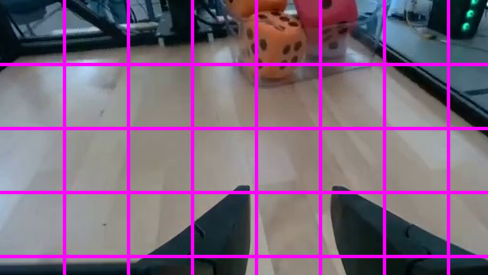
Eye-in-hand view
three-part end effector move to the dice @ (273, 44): 0 mm to the left, 40 mm up, 377 mm forward
